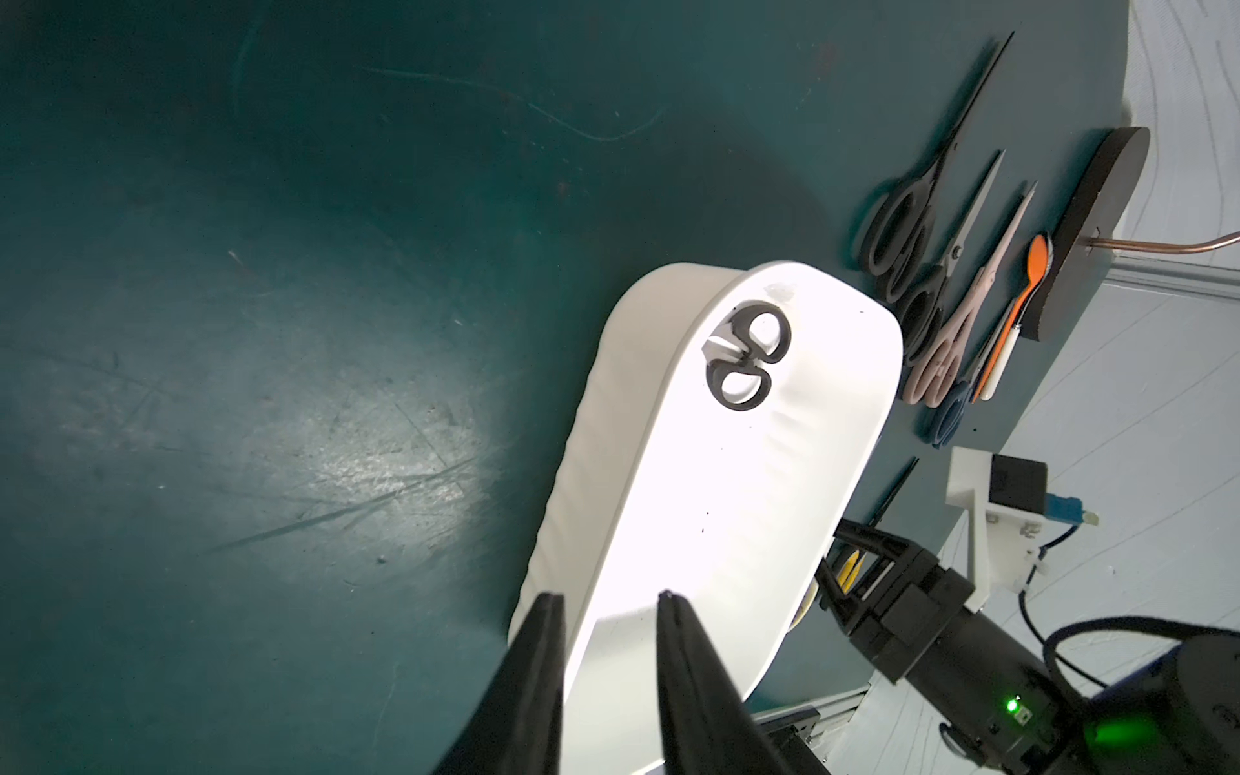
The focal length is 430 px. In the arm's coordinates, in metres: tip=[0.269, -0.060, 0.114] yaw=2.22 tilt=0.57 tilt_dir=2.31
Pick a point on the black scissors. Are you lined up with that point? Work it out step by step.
Black scissors: pixel (893, 248)
Going straight down, the gripper lands at: (475, 416)
Offset right in the image ≈ 0.272 m
Offset up in the image ≈ 0.039 m
Image right, in the arm's axes = (cos(yaw), sin(yaw)) = (cos(2.22), sin(2.22)) = (-0.605, 0.797)
Image up, in the arm's axes = (-sin(yaw), cos(yaw)) = (-0.797, -0.605)
Move = offset right × image right + offset up × image up = 0.272 × (-0.605, 0.797) + 0.039 × (-0.797, -0.605) = (-0.196, 0.193) m
New position = tip + move = (0.269, -0.060) + (-0.196, 0.193) = (0.073, 0.133) m
Distance to move = √((-0.196)² + 0.193²) = 0.275 m
Lined up (within 0.02 m)? 0.275 ≥ 0.02, so no
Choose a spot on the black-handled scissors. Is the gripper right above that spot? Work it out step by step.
Black-handled scissors: pixel (919, 310)
Going straight down, the gripper lands at: (475, 416)
Offset right in the image ≈ 0.342 m
Offset up in the image ≈ -0.011 m (as if seen from straight overhead; perspective puts the point's pixel above the landing spot)
Image right, in the arm's axes = (cos(yaw), sin(yaw)) = (cos(2.22), sin(2.22)) = (-0.605, 0.797)
Image up, in the arm's axes = (-sin(yaw), cos(yaw)) = (-0.797, -0.605)
Move = offset right × image right + offset up × image up = 0.342 × (-0.605, 0.797) + (-0.011) × (-0.797, -0.605) = (-0.198, 0.279) m
New position = tip + move = (0.269, -0.060) + (-0.198, 0.279) = (0.071, 0.219) m
Distance to move = √((-0.198)² + 0.279²) = 0.342 m
Lined up (within 0.02 m)? 0.342 ≥ 0.02, so no
